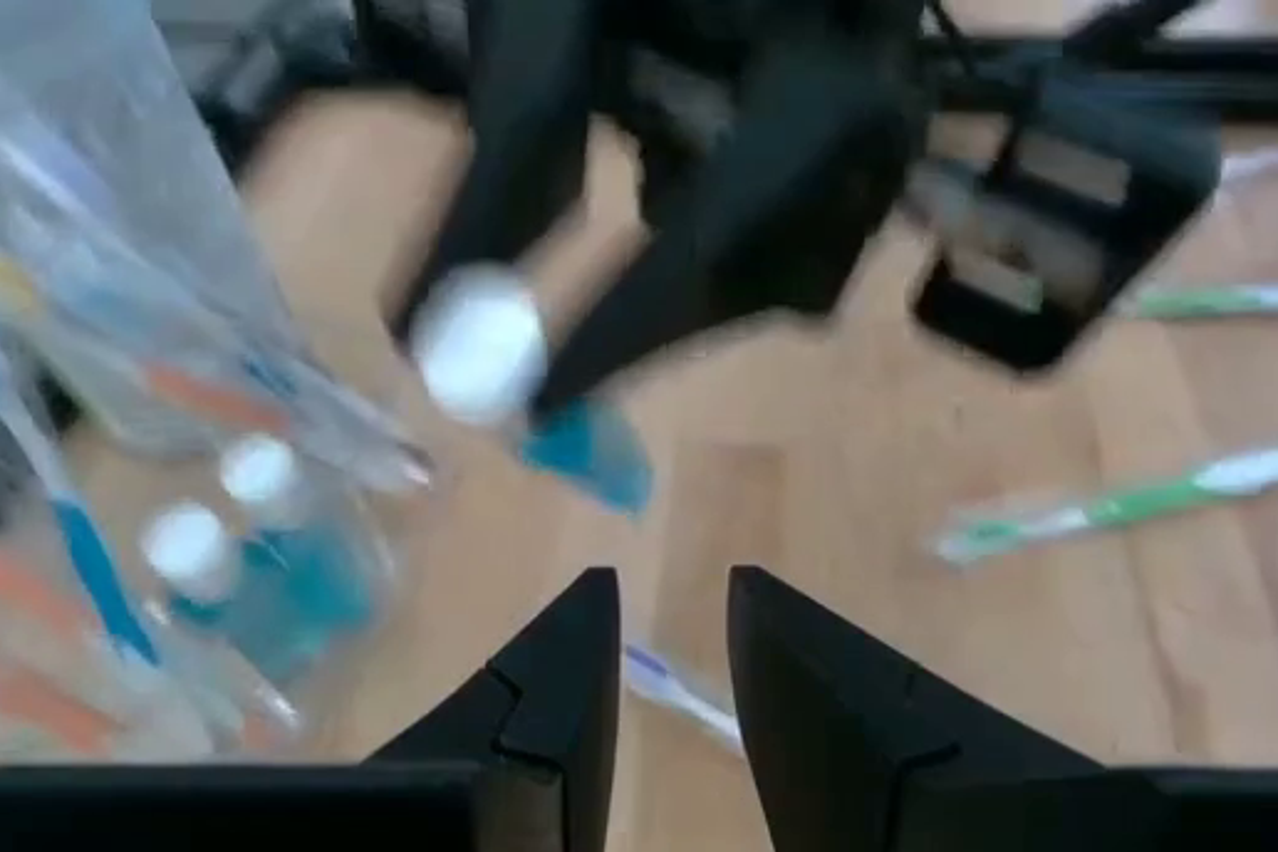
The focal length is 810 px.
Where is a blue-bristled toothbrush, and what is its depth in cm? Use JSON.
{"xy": [650, 677], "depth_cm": 29.2}
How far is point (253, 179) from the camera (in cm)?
51.0
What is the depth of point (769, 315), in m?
0.169
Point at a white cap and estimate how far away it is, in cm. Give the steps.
Location: (186, 548)
Edges: (157, 515), (231, 589)
Size in pixels = sqrt((231 - 157)^2 + (589 - 515)^2) = 105 px
Physical size: about 3.2 cm
Depth = focal length * physical size / size in pixels = 810 * 3.2 / 105 = 24.7 cm
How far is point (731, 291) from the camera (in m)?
0.153
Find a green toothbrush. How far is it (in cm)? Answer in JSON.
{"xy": [1234, 479], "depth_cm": 33.6}
